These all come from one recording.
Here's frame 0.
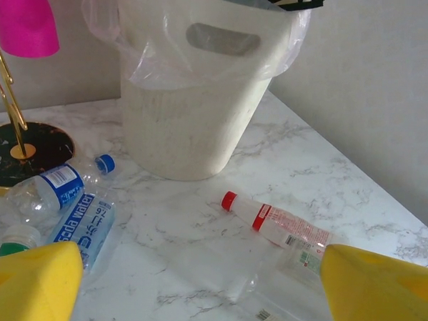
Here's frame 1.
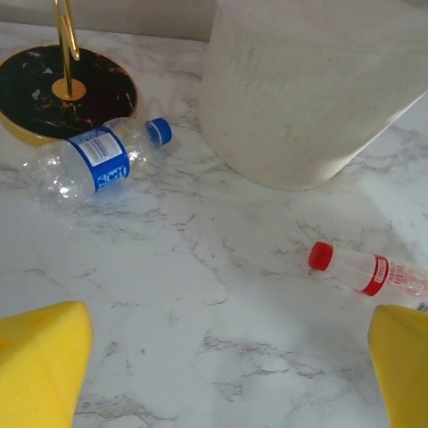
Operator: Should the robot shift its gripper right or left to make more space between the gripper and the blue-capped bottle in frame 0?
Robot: right
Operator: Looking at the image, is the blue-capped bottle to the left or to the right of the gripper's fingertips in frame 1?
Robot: left
